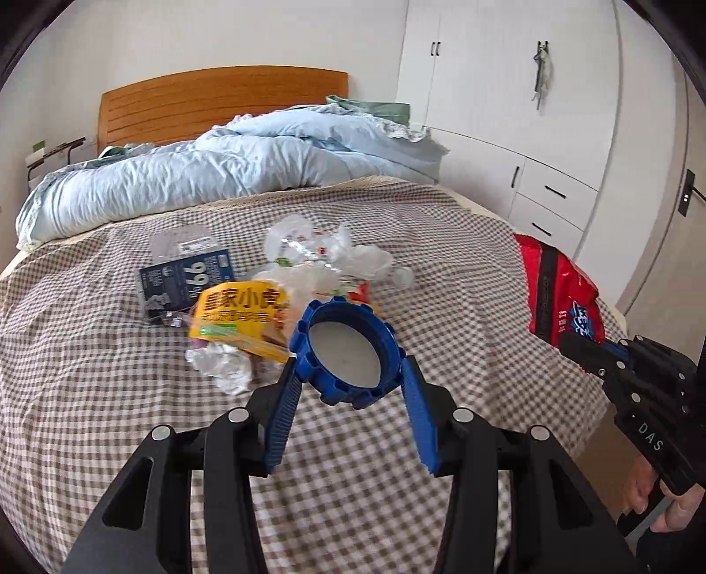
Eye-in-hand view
Of the two, the spot at pixel column 475, row 81 and the spot at pixel column 260, row 370, the one nearest the camera is the spot at pixel column 260, row 370.
The picture puts the spot at pixel column 218, row 100 at a depth of 48.9 inches.
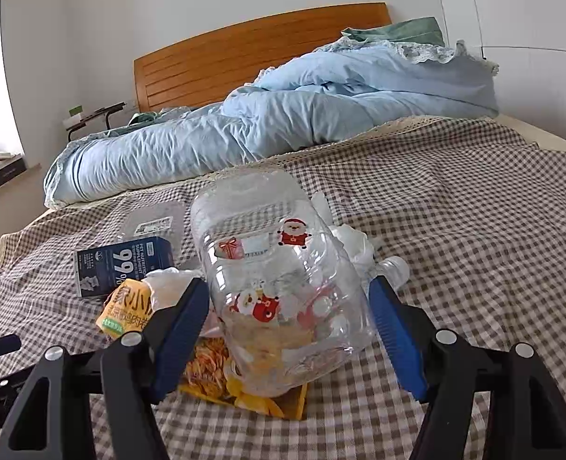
Of the two, the spot at pixel column 120, row 220 and the spot at pixel column 374, row 377, the one nearest the camera is the spot at pixel column 374, row 377.
The picture puts the spot at pixel column 389, row 110 at a depth of 21.8 inches.
